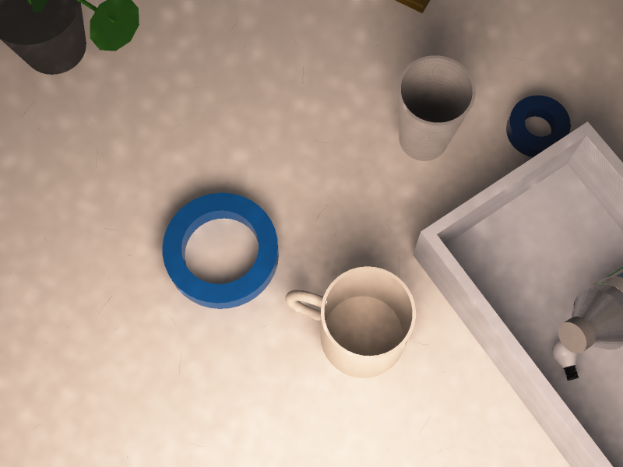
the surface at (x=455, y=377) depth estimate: 0.882 meters.
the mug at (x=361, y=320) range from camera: 0.896 meters.
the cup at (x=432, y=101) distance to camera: 0.935 meters.
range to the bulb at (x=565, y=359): 0.864 meters.
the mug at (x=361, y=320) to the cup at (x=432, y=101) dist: 0.236 meters.
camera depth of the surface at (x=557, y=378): 0.878 meters.
